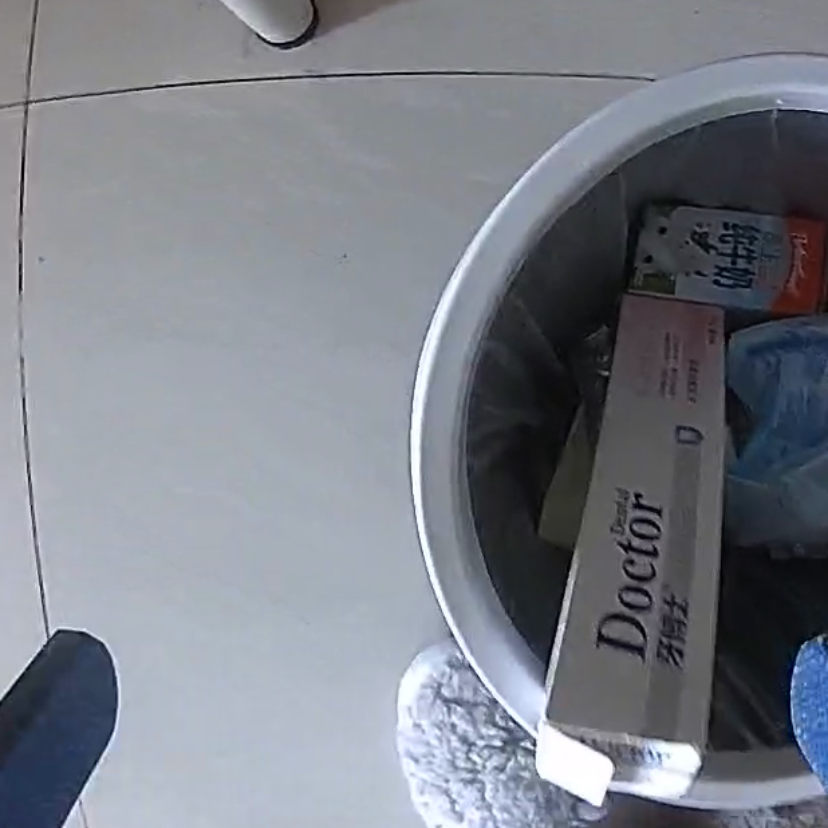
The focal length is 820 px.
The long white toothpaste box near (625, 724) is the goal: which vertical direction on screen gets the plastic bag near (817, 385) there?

down

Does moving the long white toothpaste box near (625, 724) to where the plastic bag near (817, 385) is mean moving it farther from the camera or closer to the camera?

farther

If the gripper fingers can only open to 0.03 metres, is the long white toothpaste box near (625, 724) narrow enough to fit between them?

No.

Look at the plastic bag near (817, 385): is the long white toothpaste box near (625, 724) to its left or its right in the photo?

left

